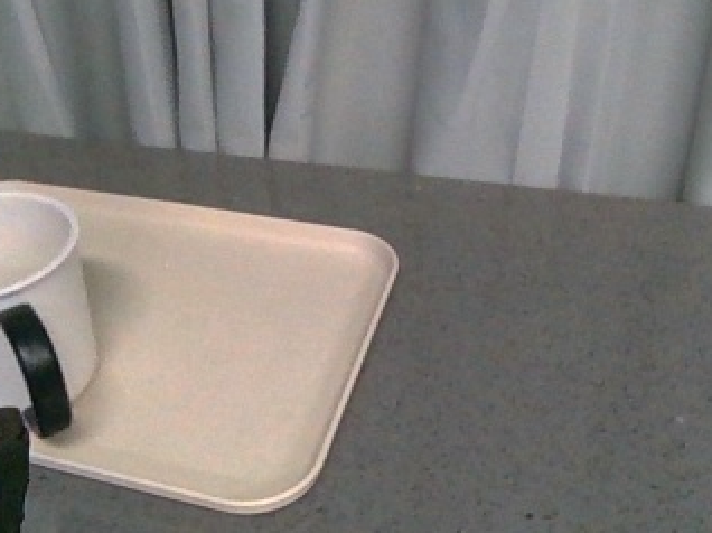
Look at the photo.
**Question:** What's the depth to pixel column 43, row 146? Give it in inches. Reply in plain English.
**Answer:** Pixel column 43, row 146 appears at a camera distance of 27.8 in.

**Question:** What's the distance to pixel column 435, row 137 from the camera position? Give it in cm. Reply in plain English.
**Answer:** From where the picture was taken, pixel column 435, row 137 is about 63.2 cm away.

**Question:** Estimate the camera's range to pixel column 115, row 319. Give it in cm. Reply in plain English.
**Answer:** The range from the camera to pixel column 115, row 319 is 51.1 cm.

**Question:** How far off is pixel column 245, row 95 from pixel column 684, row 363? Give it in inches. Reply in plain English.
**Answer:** Pixel column 245, row 95 lies at a distance from pixel column 684, row 363 of about 13.9 in.

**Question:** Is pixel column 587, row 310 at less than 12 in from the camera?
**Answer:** no

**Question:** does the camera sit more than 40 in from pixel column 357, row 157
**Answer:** no

